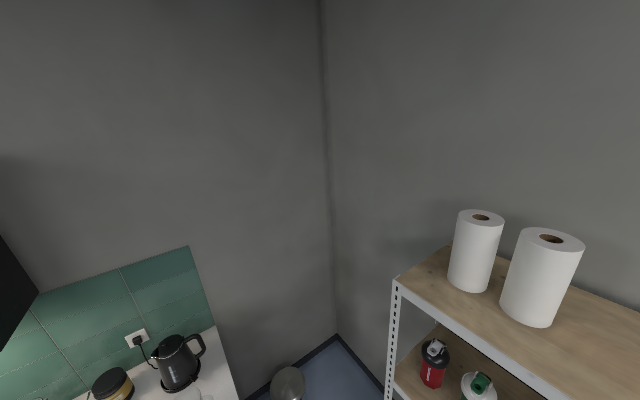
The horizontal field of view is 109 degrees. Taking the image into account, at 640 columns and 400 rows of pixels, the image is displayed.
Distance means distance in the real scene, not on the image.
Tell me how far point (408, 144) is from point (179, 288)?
1.406 metres

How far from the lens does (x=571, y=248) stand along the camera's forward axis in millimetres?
503

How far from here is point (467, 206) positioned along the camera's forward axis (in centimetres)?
90.8

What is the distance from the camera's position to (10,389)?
3.183 feet

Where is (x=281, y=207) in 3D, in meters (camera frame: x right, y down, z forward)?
(-0.251, 0.049, 1.491)

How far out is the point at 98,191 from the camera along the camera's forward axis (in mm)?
959

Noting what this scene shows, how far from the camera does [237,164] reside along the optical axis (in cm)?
125.4

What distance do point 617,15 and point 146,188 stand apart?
63.41 inches

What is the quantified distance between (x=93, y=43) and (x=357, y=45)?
3.530 ft

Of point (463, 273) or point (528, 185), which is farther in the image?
point (528, 185)

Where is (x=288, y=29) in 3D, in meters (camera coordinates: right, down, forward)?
(-0.167, -0.902, 1.210)

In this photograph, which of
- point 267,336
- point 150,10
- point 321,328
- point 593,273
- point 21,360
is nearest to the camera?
point 593,273

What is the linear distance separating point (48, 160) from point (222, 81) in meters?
0.734

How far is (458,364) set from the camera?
0.974 m

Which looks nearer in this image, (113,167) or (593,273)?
(593,273)

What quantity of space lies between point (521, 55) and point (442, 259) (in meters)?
0.681

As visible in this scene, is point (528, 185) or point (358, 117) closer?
point (528, 185)

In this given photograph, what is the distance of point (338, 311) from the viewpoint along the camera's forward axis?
82.72 inches

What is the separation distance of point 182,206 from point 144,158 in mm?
272

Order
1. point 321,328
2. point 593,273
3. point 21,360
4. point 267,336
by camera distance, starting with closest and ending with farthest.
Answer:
1. point 593,273
2. point 21,360
3. point 267,336
4. point 321,328

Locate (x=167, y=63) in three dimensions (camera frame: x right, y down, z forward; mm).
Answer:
(-648, -580, 971)

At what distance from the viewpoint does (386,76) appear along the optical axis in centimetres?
104.8

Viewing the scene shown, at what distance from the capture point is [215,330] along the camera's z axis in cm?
141.6
